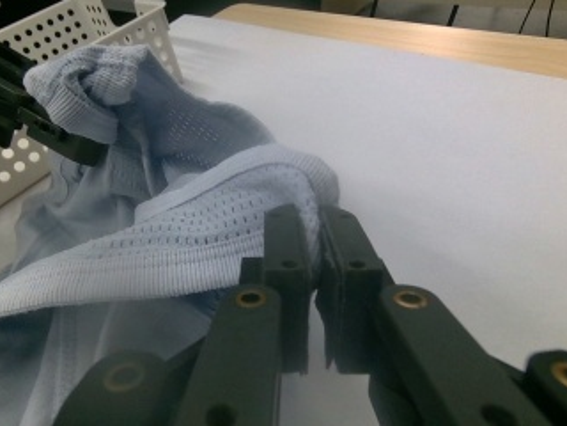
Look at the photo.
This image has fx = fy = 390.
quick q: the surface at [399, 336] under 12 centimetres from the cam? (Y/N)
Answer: Y
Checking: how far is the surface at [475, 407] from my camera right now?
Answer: 4.7 centimetres
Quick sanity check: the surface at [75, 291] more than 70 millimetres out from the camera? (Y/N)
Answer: Y
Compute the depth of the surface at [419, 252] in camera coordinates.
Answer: 22.5 centimetres
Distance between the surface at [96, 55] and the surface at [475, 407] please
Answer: 18.0 centimetres
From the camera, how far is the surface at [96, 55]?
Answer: 16.3 centimetres
